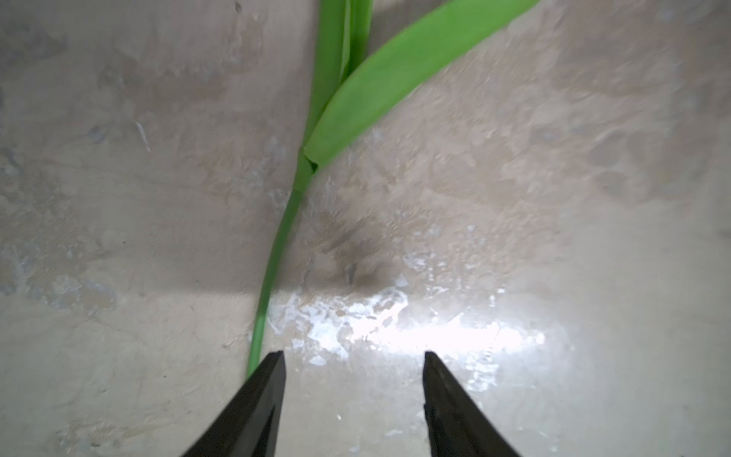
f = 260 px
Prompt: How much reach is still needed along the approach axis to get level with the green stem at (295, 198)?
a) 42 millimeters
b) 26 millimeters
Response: a

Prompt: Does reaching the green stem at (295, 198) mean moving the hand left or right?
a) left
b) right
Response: a

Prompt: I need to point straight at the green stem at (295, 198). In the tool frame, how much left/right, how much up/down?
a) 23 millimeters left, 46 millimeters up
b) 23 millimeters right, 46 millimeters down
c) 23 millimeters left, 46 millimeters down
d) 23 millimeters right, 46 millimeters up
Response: a

